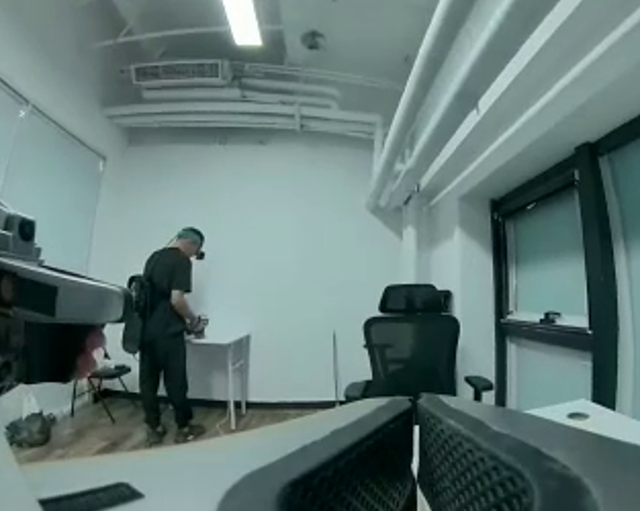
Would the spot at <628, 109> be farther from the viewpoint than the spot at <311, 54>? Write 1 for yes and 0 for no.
0
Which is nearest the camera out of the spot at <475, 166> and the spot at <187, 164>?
the spot at <475, 166>
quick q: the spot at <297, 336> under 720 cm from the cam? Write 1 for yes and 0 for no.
1
